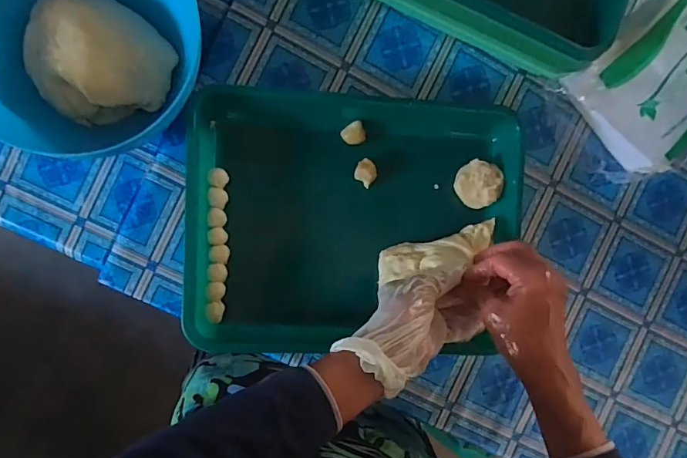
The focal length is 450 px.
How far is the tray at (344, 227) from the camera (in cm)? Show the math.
Endpoints: (184, 218), (521, 218)
Actual size ≈ 37.6 cm
Size in pixels = 521 − 184 = 337 px
Distance from the camera = focal length × actual size ÷ size in pixels = 450 × 37.6 ÷ 337 = 50.2 cm
